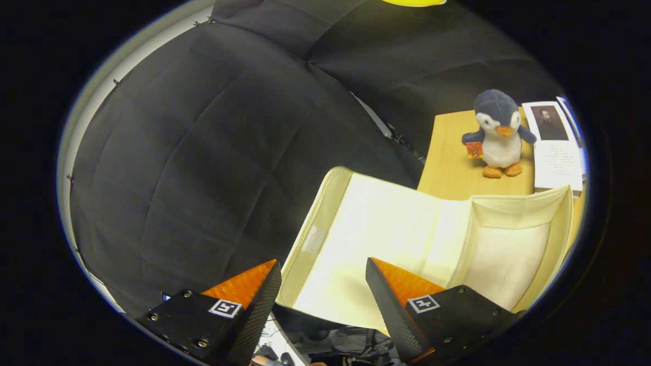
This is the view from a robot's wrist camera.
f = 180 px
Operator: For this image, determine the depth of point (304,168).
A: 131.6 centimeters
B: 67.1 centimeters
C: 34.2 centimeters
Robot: B
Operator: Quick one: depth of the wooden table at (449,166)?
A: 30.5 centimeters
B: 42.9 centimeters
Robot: B
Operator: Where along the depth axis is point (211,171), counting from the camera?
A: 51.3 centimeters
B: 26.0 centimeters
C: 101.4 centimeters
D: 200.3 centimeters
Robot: A
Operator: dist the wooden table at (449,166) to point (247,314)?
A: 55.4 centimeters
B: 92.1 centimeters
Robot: A
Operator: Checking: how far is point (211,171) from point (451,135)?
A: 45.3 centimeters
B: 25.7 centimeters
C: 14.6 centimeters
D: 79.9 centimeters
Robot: D
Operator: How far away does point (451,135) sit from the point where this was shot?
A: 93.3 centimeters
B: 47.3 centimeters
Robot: B
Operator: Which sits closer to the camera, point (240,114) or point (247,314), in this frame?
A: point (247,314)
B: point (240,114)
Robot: A
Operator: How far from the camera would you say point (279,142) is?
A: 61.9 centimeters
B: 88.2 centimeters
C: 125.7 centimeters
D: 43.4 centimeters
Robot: A
